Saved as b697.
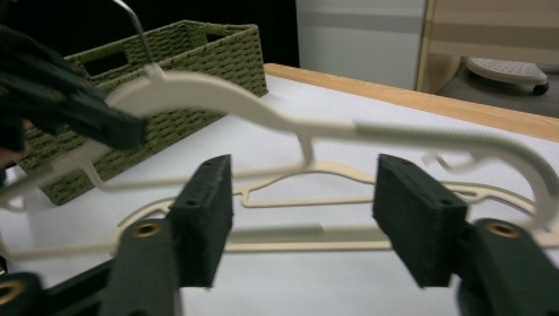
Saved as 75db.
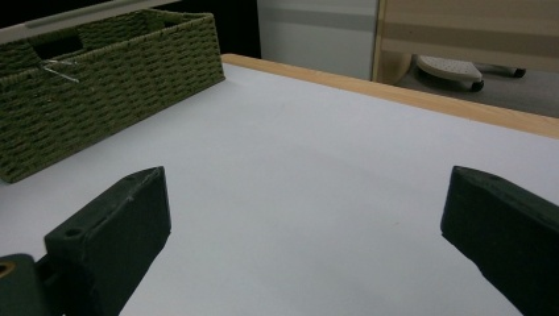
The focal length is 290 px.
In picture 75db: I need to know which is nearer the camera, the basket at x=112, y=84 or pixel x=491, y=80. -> The basket at x=112, y=84 is nearer the lens.
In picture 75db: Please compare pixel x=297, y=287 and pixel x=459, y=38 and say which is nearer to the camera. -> It looks like pixel x=297, y=287 is nearer.
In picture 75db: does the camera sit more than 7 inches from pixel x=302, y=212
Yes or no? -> yes
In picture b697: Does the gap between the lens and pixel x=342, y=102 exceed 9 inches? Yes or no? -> yes
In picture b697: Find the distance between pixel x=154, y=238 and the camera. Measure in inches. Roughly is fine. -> 3 inches.
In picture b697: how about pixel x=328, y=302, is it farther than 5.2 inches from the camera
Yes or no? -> yes
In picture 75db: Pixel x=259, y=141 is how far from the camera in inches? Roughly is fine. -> Roughly 15 inches from the viewpoint.
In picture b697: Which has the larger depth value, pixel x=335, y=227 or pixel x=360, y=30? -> The more distant is pixel x=360, y=30.
